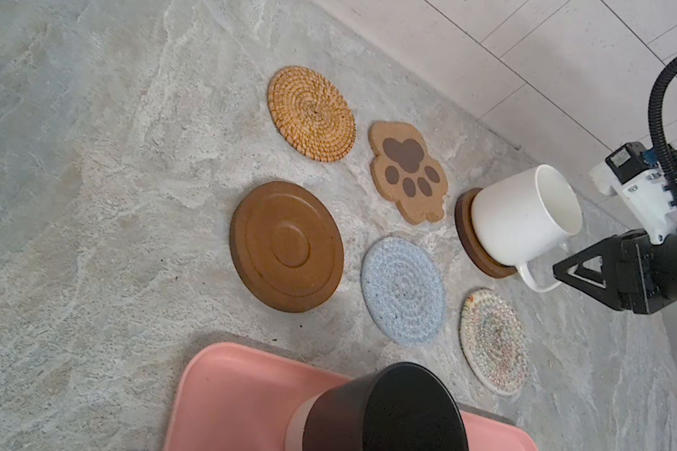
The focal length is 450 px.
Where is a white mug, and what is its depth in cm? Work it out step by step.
Pixel: (528, 216)
Edges: (487, 253), (579, 209)
Span in pixels = sqrt((579 - 487)^2 + (253 - 209)^2) = 102 px
Real span ≈ 11.5 cm
Depth = focal length * real span / span in pixels = 450 * 11.5 / 102 = 50.7 cm
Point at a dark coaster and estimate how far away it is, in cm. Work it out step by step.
Pixel: (287, 244)
Edges: (256, 188), (315, 306)
Span in pixels = sqrt((315 - 256)^2 + (306 - 188)^2) = 132 px
Real span ≈ 10.8 cm
Depth = focal length * real span / span in pixels = 450 * 10.8 / 132 = 36.8 cm
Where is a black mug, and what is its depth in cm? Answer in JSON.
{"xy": [381, 431], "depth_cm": 32.4}
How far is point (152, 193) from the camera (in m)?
0.35
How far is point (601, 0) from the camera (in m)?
0.53
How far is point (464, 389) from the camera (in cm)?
45.3
